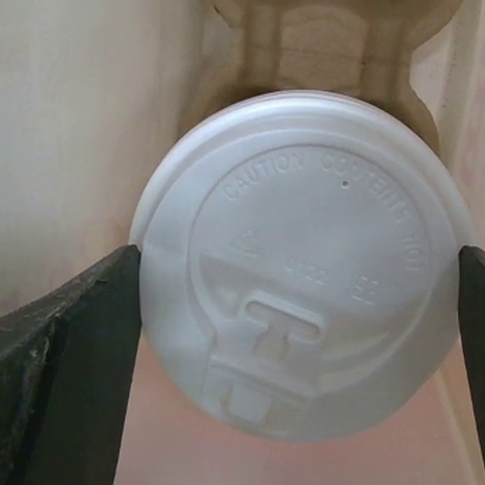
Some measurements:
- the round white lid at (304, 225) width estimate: 3.0 inches
